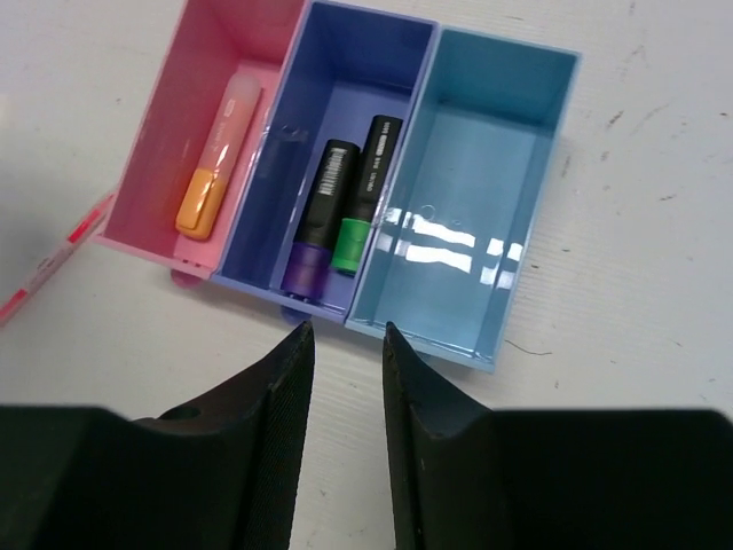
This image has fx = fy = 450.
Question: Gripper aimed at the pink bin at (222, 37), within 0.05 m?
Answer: no

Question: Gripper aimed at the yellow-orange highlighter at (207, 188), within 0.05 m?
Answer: no

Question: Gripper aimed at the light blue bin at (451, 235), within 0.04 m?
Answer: no

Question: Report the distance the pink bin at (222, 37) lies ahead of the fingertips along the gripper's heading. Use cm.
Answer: approx. 23.2 cm

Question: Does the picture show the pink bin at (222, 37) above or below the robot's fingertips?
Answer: above

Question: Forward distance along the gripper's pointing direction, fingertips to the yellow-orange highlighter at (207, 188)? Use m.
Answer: approx. 0.154 m

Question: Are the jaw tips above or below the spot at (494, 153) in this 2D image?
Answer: below

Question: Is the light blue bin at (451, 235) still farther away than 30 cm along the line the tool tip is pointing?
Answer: no

